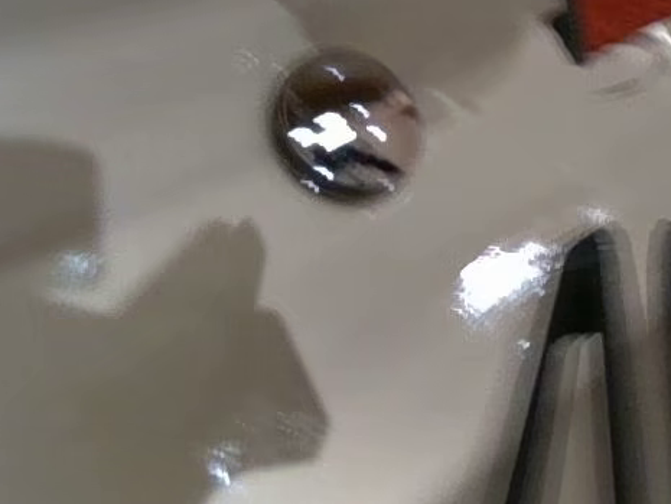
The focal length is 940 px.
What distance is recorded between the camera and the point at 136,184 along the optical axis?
40.3 centimetres

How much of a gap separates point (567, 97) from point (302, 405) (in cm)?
22.0

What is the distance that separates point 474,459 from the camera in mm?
399

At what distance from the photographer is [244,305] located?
0.398 m

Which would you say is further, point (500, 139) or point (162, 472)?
point (500, 139)

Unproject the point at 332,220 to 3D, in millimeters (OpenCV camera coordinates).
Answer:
(1, -14, 427)

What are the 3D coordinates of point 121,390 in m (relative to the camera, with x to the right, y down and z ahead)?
(-0.075, 0.051, 0.367)

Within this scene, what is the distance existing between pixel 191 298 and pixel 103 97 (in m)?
0.089

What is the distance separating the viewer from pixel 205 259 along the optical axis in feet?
1.317

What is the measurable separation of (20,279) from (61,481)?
7.5cm

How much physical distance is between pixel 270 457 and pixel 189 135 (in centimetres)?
14.0

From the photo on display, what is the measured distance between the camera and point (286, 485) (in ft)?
1.221

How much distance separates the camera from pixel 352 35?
0.463 meters

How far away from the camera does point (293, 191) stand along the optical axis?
42.7cm

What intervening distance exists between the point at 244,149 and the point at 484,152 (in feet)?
0.383

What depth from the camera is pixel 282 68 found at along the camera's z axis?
1.454 ft

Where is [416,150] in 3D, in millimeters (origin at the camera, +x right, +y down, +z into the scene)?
(40, -48, 452)

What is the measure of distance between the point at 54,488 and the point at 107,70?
0.169 m

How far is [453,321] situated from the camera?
0.426m
